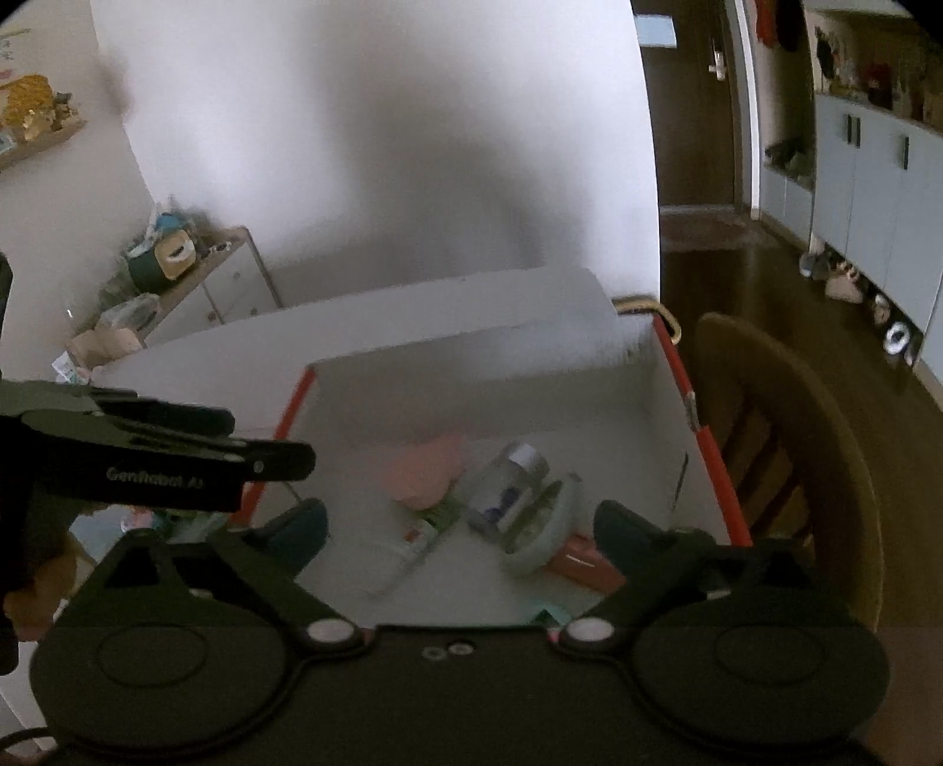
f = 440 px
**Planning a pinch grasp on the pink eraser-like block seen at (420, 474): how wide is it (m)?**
roughly 0.067 m

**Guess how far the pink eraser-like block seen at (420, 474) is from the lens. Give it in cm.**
About 34.1 cm from the camera.

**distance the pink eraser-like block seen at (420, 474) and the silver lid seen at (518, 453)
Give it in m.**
Close to 0.080 m.

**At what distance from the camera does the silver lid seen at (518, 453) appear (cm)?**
Maybe 31.6 cm.

